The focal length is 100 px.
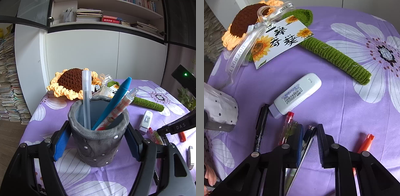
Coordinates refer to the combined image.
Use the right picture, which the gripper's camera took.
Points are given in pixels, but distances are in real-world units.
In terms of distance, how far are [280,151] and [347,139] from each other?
88mm

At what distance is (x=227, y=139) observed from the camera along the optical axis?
141 mm

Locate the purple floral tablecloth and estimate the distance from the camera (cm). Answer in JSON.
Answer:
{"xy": [343, 106], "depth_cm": 12.6}

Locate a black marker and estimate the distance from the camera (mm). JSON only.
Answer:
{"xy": [260, 128], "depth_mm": 130}

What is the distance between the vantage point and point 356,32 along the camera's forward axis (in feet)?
0.542

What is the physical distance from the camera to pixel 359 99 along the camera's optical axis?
125mm

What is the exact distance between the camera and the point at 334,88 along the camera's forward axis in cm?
13.6

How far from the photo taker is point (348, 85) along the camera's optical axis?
0.134m

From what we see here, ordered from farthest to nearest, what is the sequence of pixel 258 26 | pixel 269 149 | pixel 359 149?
pixel 258 26, pixel 269 149, pixel 359 149

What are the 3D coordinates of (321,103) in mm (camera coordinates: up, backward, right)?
(-7, -133, 26)

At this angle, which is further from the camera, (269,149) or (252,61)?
(252,61)

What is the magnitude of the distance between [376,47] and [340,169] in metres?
0.222

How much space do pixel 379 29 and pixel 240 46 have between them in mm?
329

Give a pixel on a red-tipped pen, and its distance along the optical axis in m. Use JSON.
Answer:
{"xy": [285, 128], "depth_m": 0.125}

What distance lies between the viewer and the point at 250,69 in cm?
17.6

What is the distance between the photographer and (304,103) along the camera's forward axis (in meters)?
0.137

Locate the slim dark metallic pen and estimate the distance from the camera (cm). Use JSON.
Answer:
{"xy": [306, 146], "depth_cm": 11.2}

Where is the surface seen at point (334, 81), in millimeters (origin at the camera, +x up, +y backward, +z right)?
(24, -139, 47)

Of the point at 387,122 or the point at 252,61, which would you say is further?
the point at 252,61

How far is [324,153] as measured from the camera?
2.69 inches

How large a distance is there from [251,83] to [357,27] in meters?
0.263

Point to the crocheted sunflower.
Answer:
(248, 22)

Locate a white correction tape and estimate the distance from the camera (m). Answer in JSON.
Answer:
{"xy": [296, 95], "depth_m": 0.125}
